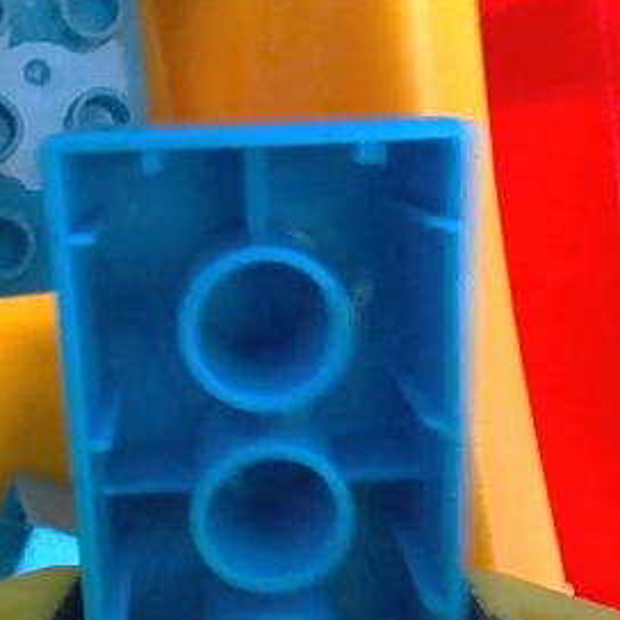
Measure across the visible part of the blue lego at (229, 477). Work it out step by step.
True size ≈ 3.1 cm
Endpoints: (75, 480), (460, 475)
Size in pixels = √((460 − 75)² + (480 − 475)²) = 385 px
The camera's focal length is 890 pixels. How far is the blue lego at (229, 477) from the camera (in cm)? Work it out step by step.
Depth = focal length × true size ÷ size in pixels = 890 × 3.1 ÷ 385 = 7.2 cm
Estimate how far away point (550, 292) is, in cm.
11.6
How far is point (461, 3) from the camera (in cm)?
8.5
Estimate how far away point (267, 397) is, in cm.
7.2
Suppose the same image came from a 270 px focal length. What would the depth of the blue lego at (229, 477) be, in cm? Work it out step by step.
Depth = focal length × true size ÷ size in pixels = 270 × 3.1 ÷ 385 = 2.2 cm
